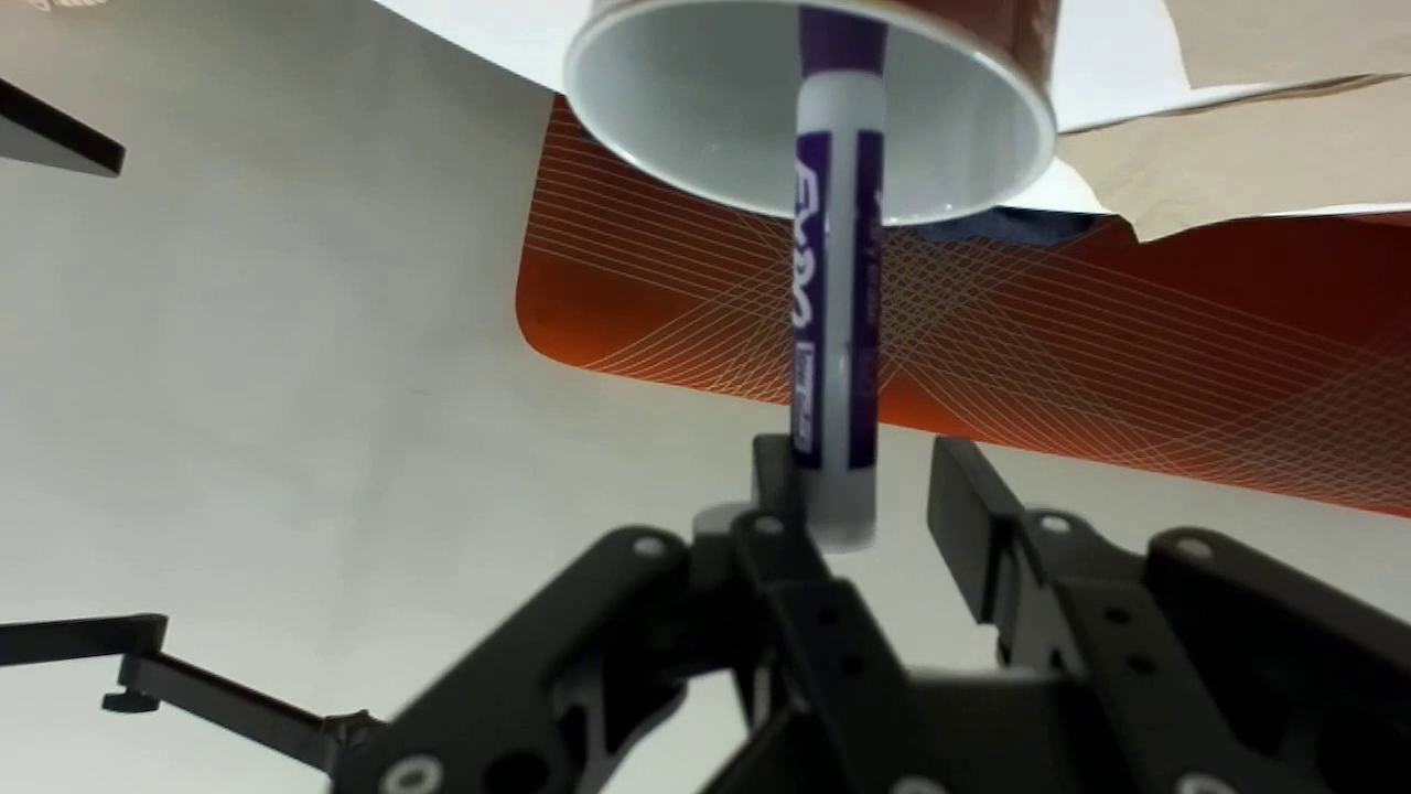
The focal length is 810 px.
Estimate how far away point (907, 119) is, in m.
0.19
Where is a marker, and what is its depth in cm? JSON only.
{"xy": [838, 298], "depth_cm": 15.4}
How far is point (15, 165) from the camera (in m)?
1.10
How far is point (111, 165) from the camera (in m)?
0.43
